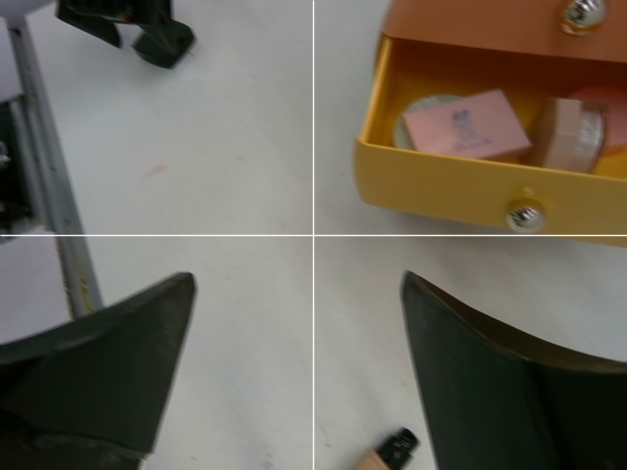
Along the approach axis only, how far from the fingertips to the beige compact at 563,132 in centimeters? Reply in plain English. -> Counting only the direction the gripper points, the beige compact at 563,132 is ahead of the jaw tips by 11.4cm.
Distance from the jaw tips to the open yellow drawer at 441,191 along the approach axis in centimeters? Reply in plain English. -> The open yellow drawer at 441,191 lies ahead of the gripper tips, along the gripper axis, by 10.3cm.
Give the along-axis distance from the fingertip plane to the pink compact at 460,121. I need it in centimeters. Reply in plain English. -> In the gripper's forward direction, the gap from the tips to the pink compact at 460,121 measures 15.3cm.
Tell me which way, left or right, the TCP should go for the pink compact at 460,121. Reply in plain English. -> Relative to my fingers, the pink compact at 460,121 is on my right.
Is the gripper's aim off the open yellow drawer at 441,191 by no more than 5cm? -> no
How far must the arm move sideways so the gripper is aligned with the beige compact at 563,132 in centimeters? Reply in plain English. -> Compared with the fingertips, the beige compact at 563,132 sits off to the side by 15.6cm right.
